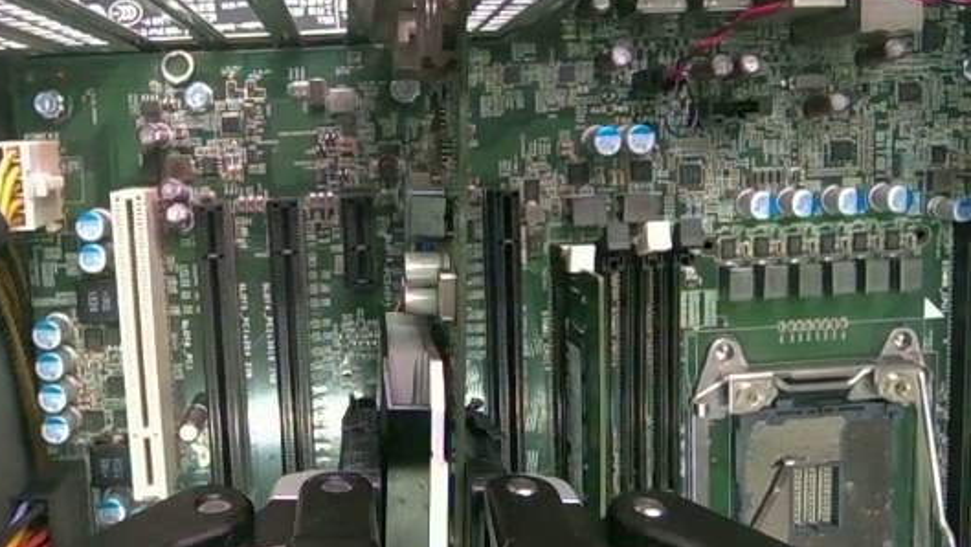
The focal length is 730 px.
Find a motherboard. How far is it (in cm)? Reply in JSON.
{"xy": [680, 281], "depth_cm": 21.2}
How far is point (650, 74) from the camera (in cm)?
20.8
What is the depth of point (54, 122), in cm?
20.4
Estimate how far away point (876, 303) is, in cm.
21.8
